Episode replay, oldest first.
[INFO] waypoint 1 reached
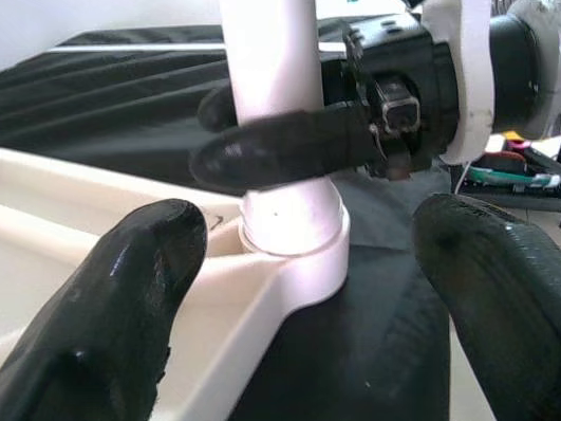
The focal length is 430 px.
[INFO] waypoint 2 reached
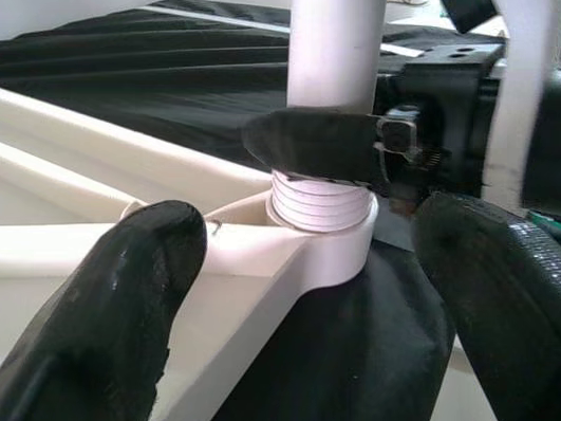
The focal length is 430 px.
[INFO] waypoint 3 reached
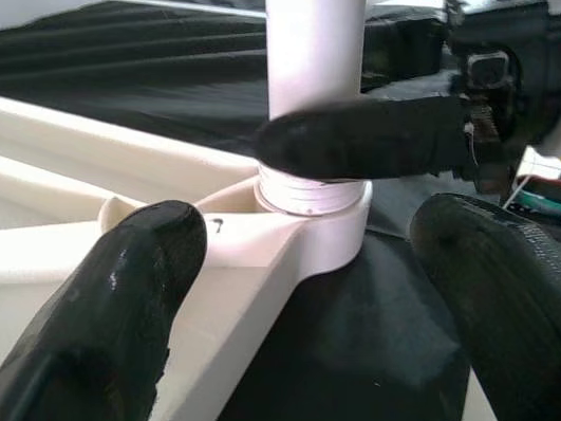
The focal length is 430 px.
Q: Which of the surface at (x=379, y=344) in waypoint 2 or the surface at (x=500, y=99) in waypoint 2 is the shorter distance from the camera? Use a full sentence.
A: Between the surface at (x=379, y=344) in waypoint 2 and the surface at (x=500, y=99) in waypoint 2, the one that comes first in depth is the surface at (x=500, y=99) in waypoint 2.
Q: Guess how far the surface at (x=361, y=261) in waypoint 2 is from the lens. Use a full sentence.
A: The surface at (x=361, y=261) in waypoint 2 is at a depth of 24.0 cm.
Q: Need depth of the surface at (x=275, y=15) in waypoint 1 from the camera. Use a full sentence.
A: Measured from the camera, the surface at (x=275, y=15) in waypoint 1 is 16.0 cm away.
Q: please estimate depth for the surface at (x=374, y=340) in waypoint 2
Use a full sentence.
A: The distance between the lens and the surface at (x=374, y=340) in waypoint 2 is 21.4 cm.
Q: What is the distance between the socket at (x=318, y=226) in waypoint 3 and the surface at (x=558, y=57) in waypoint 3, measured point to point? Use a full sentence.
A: Going straight from the socket at (x=318, y=226) in waypoint 3 to the surface at (x=558, y=57) in waypoint 3 covers 10.5 cm.
